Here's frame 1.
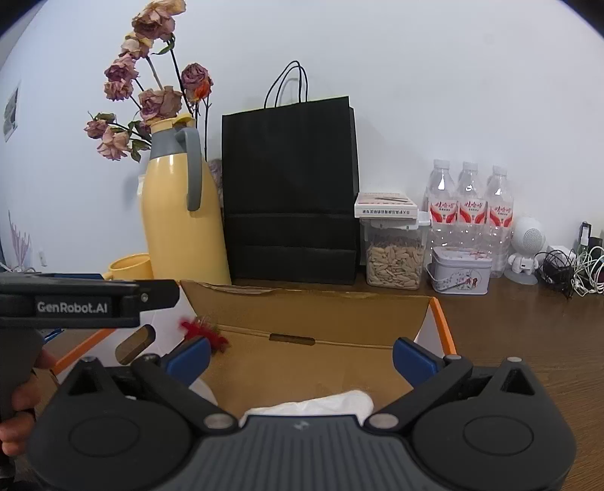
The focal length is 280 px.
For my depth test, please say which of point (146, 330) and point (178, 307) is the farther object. Point (178, 307).
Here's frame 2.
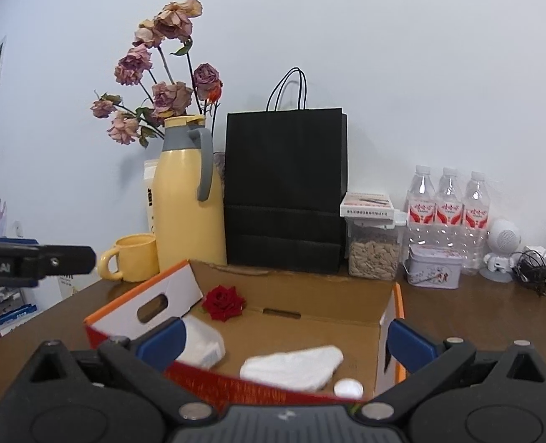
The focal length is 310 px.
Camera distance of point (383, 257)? Around 560 millimetres.
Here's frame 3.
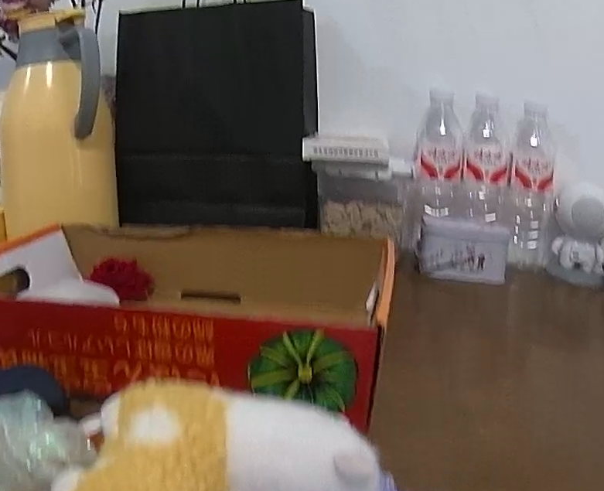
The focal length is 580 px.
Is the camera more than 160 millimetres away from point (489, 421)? Yes.
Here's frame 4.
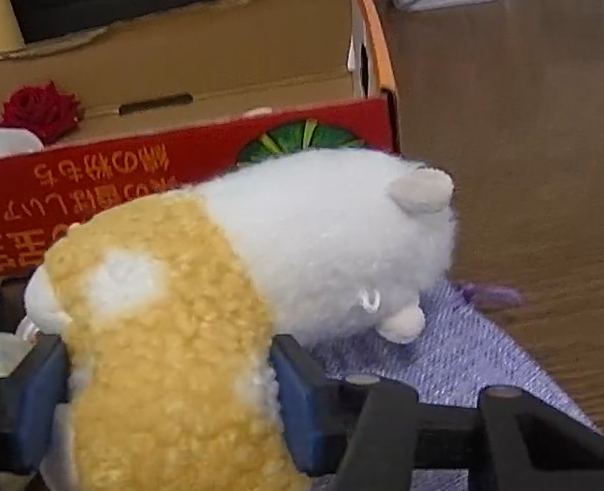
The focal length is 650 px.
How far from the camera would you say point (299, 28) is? Around 440 millimetres.
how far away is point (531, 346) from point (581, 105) Around 209 millimetres.
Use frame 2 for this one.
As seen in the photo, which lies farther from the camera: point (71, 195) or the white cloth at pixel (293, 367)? Point (71, 195).
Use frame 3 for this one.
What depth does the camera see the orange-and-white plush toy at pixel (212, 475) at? Around 199 millimetres.
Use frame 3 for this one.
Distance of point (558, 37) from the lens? Around 712 millimetres.
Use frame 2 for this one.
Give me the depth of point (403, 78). Around 591 millimetres.
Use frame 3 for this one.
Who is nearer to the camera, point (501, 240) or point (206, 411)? Point (206, 411).
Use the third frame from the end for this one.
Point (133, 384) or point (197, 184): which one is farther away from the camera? Point (197, 184).
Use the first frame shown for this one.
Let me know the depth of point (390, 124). Around 486 millimetres.
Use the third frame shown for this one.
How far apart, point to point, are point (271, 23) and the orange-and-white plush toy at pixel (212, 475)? Around 589 millimetres.
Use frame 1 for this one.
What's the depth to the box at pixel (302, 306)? Around 326 millimetres.
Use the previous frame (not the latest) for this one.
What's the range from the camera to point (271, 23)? Around 666 millimetres.
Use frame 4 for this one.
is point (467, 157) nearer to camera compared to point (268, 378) No.
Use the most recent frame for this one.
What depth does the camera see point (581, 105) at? Around 364 millimetres.
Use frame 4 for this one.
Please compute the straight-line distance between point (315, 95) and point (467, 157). Around 143 millimetres.
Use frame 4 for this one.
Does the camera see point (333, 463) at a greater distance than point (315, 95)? No.
